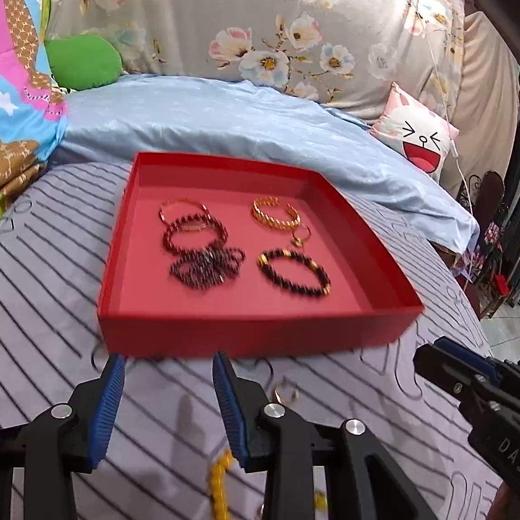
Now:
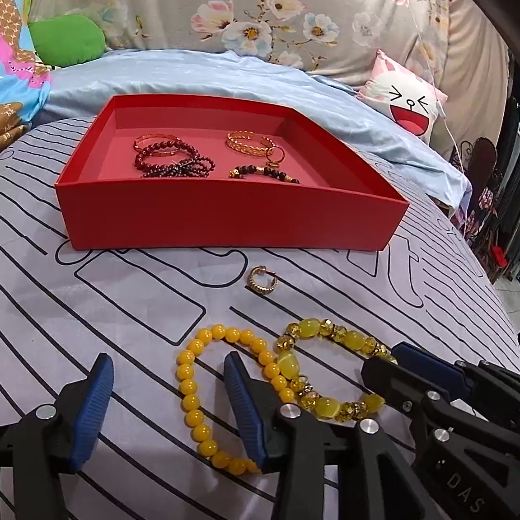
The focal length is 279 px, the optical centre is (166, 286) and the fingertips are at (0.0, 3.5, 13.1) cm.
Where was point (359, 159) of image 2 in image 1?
[379, 242]
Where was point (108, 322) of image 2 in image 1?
[140, 429]
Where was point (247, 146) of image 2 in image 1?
[273, 219]
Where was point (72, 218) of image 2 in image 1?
[112, 338]
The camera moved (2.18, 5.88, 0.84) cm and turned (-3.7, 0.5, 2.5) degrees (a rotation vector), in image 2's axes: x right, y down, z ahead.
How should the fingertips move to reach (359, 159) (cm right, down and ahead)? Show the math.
Same point in image 1: (379, 242)
Lens distortion: too large to triangulate
Depth by eye: about 18.8 cm
Right of the camera: about 17.4 cm
Down from the camera: about -11.5 cm
Offset = (right, down, depth) - fingertips = (17.4, -11.5, 18.8) - (0.0, 3.5, 13.1) = (17.4, -15.0, 5.7) cm
If I closed now, would that point be between the fingertips? no
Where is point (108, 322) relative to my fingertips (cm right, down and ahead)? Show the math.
Same point in image 1: (140, 429)
Lens distortion: too large to triangulate
Depth by eye: about 13.9 cm
Right of the camera = (x - centre x) * depth / focal length = (108 - 166) * 13.9 / 279 = -2.9 cm
Down from the camera = (y - centre y) * depth / focal length = (322 - 286) * 13.9 / 279 = 1.8 cm
Offset = (right, down, depth) - fingertips = (-2.9, 1.8, 13.9) - (0.0, 3.5, 13.1) = (-2.9, -1.7, 0.8) cm
If I closed now, would that point be between the fingertips? maybe
